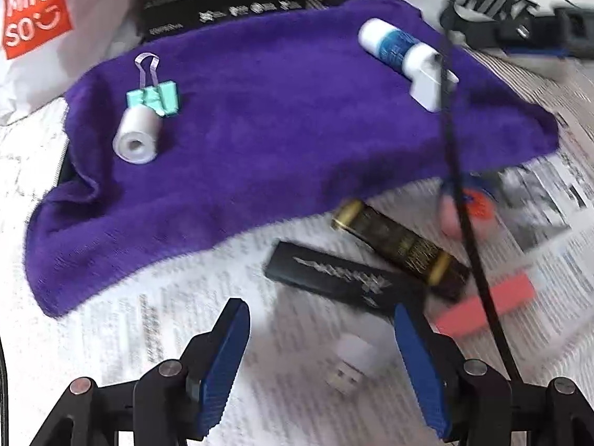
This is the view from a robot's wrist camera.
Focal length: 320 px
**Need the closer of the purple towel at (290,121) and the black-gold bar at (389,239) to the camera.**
black-gold bar

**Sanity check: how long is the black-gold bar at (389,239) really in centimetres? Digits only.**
7.8

